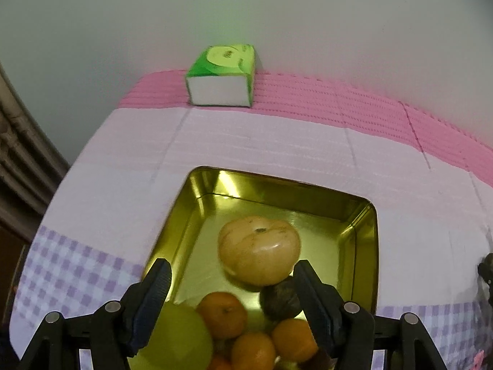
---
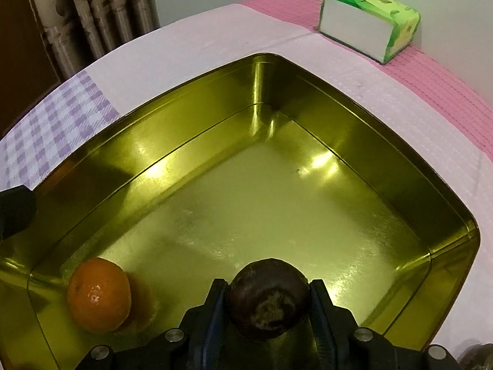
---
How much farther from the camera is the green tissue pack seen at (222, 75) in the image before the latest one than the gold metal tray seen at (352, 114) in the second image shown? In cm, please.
14.6 cm
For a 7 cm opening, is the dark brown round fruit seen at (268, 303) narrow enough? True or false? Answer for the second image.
true
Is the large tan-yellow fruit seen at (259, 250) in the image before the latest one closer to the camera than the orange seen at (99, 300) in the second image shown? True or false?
false
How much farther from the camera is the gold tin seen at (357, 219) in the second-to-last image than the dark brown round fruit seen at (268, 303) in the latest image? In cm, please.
9.4 cm
